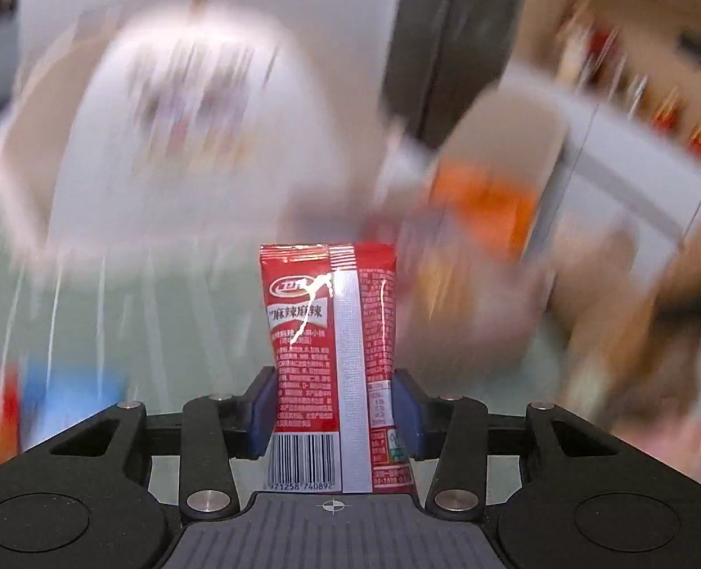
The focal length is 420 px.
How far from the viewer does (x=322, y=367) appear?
0.505 feet

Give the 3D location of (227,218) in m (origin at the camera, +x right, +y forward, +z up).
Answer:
(-0.132, 0.439, 0.071)

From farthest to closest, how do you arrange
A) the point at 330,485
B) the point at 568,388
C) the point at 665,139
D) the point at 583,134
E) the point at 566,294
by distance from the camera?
the point at 583,134
the point at 665,139
the point at 566,294
the point at 568,388
the point at 330,485

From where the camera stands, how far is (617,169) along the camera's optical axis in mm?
979

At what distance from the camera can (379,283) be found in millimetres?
172

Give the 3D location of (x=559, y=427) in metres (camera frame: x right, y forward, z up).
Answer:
(0.047, 0.082, -0.032)

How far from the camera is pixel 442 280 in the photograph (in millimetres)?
370

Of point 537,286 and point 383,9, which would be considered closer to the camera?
point 537,286

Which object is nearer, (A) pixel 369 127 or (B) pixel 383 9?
(A) pixel 369 127

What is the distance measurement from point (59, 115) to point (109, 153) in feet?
1.050

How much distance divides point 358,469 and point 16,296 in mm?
381

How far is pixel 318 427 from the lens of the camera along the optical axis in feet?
0.473

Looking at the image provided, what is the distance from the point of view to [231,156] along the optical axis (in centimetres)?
43.4

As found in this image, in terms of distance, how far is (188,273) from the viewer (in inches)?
15.57

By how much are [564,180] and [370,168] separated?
80.5 cm

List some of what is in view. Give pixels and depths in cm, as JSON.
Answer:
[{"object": "red snack packet", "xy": [331, 356], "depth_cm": 15.6}]

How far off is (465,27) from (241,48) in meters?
1.376

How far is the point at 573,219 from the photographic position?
45.55 inches
